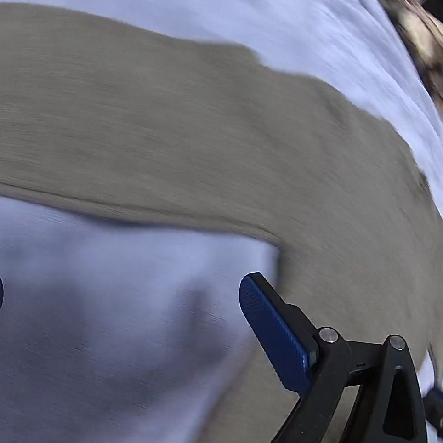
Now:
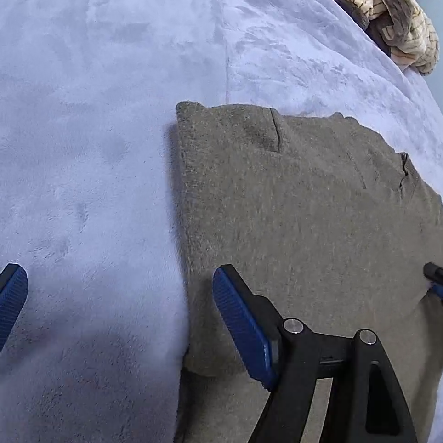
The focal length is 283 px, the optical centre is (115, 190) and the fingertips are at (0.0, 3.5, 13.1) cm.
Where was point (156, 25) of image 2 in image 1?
[267, 0]
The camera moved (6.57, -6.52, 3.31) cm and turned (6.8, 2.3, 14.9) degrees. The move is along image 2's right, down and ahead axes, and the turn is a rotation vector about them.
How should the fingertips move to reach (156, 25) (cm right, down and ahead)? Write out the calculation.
In image 1: (267, 0)
Lens distortion: too large to triangulate
Depth by eye: about 23.0 cm
Right of the camera: about 3.8 cm
Down from the camera: about -15.4 cm
Offset = (right, down, depth) - fingertips = (3.8, -15.4, 23.0) - (0.0, 3.5, 13.1) = (3.8, -18.9, 9.9) cm
Between the fingers? no
